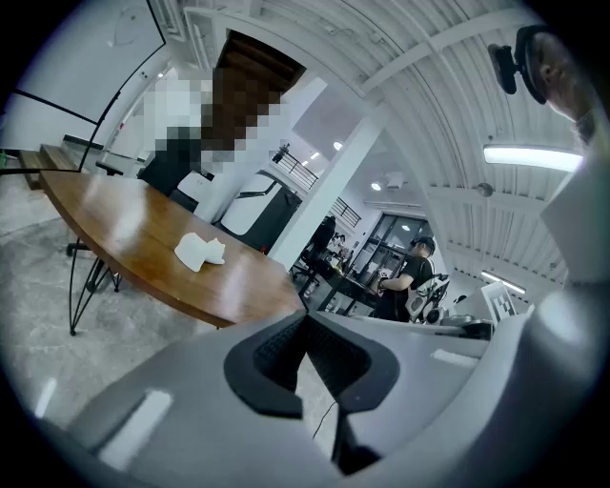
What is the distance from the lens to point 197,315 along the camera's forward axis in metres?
0.23

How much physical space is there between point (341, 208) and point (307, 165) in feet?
8.23

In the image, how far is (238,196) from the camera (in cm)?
155.2

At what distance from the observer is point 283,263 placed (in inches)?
52.22

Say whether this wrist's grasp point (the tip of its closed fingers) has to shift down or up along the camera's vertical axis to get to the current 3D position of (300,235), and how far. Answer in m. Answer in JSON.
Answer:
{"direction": "up", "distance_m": 0.109}

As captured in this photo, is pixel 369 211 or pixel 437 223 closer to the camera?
pixel 437 223

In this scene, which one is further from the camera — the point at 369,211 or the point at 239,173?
the point at 369,211

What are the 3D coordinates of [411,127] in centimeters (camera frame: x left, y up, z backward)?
(-144.5, 156.6, -137.2)

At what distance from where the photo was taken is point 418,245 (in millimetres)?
1167

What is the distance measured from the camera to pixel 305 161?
19.585ft

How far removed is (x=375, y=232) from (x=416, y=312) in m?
6.90

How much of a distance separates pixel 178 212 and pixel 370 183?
23.843ft

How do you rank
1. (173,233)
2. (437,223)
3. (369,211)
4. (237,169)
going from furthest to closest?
(369,211), (437,223), (237,169), (173,233)

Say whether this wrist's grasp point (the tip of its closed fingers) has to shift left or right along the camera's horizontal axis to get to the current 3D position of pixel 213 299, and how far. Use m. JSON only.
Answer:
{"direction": "left", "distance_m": 0.215}

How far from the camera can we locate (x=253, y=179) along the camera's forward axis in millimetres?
1561

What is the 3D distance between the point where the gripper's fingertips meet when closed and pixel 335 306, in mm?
1713

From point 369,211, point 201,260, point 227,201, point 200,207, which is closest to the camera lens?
point 201,260

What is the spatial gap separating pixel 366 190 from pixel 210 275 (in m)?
7.42

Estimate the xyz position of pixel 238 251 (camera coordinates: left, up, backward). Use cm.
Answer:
(31.1, -4.3, -63.8)

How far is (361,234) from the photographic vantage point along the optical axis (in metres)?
7.00

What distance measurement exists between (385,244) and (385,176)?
10.447 feet

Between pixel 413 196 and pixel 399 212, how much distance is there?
1.08 meters

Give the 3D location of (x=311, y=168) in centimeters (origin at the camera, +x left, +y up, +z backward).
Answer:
(-27.8, 336.9, -612.6)

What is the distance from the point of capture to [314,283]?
1749 millimetres

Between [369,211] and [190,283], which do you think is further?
[369,211]

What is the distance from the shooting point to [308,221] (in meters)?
1.30

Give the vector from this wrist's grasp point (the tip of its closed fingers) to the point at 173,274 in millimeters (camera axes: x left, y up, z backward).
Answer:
(299, -20, -140)
